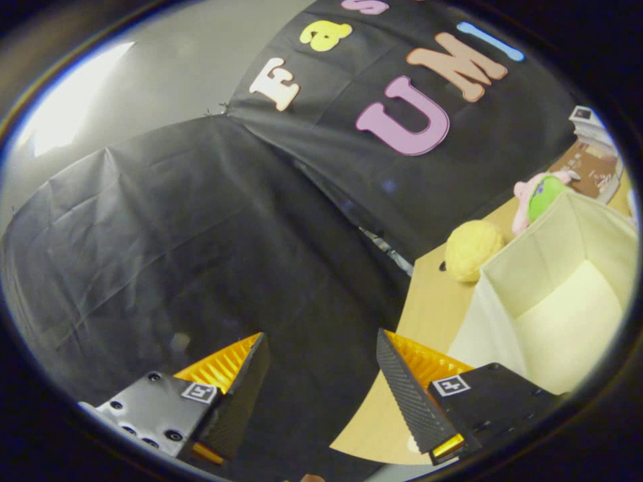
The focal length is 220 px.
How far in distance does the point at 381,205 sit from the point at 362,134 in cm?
36.5

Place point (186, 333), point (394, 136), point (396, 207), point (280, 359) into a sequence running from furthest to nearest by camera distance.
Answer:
point (396, 207) → point (394, 136) → point (280, 359) → point (186, 333)

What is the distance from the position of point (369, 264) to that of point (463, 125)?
2.507ft

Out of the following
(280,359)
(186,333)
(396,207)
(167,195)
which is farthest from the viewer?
(396,207)

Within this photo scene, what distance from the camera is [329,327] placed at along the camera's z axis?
0.678 meters

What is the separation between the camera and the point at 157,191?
63.5cm

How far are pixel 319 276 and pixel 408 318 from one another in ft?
1.146

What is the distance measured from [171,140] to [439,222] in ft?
4.325

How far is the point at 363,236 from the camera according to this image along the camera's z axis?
976mm

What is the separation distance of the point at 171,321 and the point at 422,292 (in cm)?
80.6

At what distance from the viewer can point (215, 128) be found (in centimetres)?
93.6

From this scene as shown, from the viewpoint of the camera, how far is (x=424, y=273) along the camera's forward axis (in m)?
0.757

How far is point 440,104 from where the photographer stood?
566 mm

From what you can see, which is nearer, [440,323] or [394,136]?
[440,323]

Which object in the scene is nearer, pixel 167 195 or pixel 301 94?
pixel 167 195

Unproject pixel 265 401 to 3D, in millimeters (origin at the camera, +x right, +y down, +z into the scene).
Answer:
(-165, 530, 455)

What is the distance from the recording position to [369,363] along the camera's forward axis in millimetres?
654

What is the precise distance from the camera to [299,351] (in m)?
0.589

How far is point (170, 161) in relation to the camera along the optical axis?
2.361 ft

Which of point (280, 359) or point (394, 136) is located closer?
point (280, 359)

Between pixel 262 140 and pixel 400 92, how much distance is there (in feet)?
2.381

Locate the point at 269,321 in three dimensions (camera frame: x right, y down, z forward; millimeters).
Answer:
(-157, 277, 608)

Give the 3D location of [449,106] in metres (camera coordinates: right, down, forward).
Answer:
(0.468, -0.577, 0.553)
